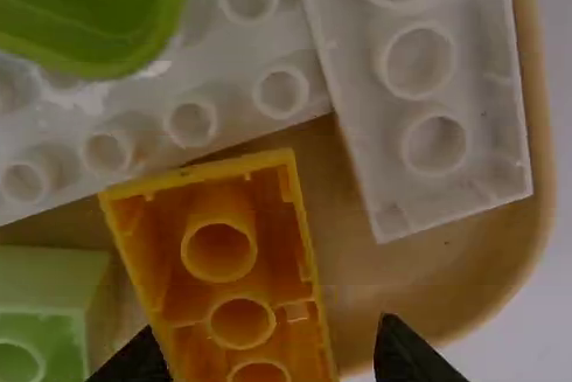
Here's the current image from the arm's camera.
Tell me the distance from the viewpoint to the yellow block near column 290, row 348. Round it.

Estimated at 4in.

